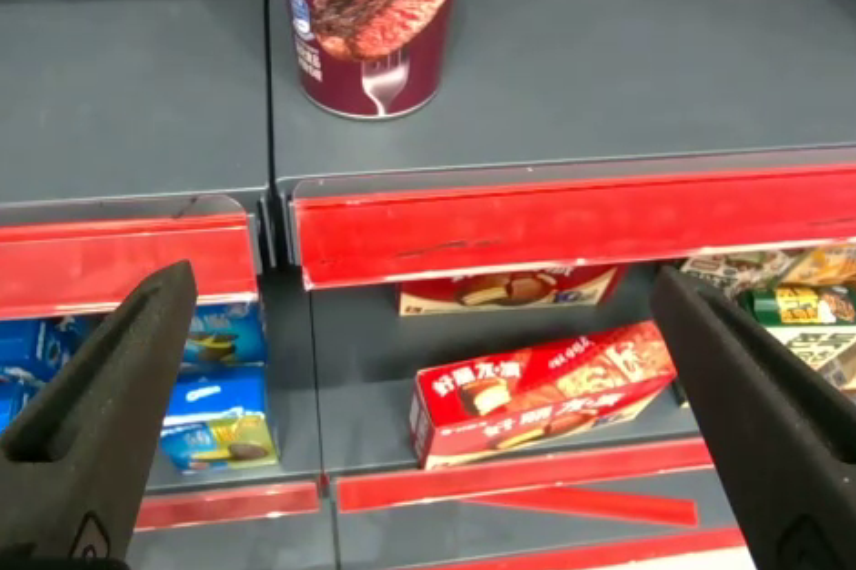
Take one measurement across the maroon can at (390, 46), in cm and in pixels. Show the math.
Real size ~ 5.8 cm
Opposite edges: (295, 46), (443, 46)
Size in pixels = 443 - 295 = 148 px
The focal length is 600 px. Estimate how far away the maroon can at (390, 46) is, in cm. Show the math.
Distance = focal length * real size / size in pixels = 600 * 5.8 / 148 = 23.5 cm
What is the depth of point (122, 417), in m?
0.089
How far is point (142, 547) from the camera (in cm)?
78.9
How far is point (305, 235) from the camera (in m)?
0.240
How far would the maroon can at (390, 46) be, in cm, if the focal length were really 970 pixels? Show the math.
Distance = focal length * real size / size in pixels = 970 * 5.8 / 148 = 38.0 cm
